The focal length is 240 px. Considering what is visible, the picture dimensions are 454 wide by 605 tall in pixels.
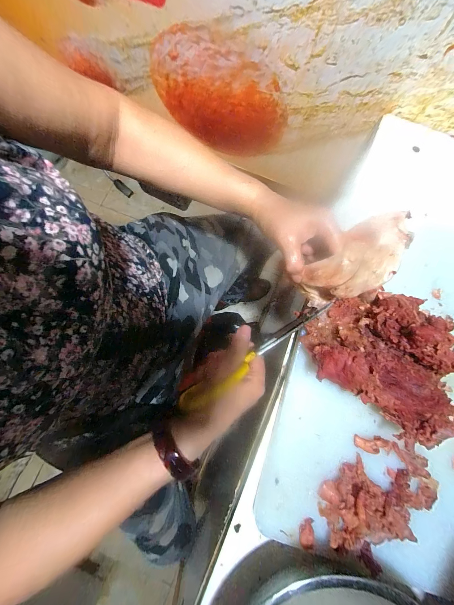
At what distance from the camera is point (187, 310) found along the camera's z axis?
0.466 m

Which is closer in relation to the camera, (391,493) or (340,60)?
(391,493)

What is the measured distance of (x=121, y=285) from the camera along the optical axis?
0.324m

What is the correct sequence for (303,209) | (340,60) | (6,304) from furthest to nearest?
(340,60), (303,209), (6,304)

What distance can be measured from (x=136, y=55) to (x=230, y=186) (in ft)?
1.840

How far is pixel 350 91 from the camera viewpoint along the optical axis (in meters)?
0.453

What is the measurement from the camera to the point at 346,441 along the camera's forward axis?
32.5 centimetres

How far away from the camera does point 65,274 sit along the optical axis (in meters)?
0.193

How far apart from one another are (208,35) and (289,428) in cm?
71.4

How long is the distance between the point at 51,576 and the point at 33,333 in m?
0.210

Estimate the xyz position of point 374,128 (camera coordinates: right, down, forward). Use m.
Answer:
(0.304, -0.359, 0.496)

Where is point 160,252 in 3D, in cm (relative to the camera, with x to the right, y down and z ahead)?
(-12.1, -9.0, 43.4)

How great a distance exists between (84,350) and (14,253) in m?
0.093

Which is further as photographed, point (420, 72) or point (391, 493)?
point (420, 72)

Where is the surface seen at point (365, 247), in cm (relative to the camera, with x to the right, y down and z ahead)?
(14.6, -5.8, 25.5)

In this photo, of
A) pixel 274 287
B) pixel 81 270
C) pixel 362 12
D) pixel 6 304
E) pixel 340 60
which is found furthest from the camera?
pixel 274 287

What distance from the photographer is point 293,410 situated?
339mm

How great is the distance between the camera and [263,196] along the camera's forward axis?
0.288 meters

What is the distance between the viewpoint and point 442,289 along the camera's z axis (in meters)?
0.370

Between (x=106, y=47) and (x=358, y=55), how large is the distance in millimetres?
576

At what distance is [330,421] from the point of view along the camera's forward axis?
1.092ft

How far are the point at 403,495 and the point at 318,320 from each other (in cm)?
24.5

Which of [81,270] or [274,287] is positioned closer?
[81,270]
